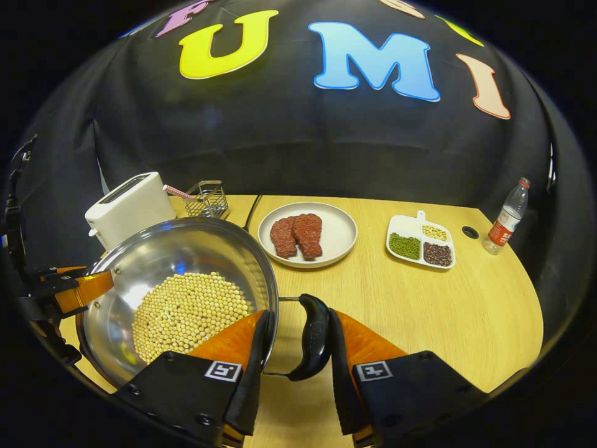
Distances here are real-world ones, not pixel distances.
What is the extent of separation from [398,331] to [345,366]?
229 millimetres

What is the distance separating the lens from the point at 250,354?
8.0cm

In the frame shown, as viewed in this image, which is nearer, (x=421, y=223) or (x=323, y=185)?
(x=421, y=223)

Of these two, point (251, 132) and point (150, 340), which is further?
point (251, 132)

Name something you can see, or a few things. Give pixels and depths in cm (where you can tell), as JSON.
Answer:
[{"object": "wooden table", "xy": [426, 311], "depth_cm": 24.8}, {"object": "small bottle", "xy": [507, 218]}]

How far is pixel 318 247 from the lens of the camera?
1.224 ft

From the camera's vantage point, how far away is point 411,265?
0.339 m

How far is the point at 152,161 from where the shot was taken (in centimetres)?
54.6

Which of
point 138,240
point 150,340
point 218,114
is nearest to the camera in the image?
point 150,340

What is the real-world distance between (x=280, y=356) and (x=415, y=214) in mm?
505

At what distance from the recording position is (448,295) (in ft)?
0.869

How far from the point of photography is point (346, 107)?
0.428 m

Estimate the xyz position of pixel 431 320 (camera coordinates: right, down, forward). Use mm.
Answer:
(215, 173, 232)

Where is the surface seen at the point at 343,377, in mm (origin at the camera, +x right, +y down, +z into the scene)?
(20, 75, 61)

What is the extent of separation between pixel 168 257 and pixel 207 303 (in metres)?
0.104

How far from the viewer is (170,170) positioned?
1.918 ft

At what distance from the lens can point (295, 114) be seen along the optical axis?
459mm

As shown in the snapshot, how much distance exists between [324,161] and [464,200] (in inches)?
19.87
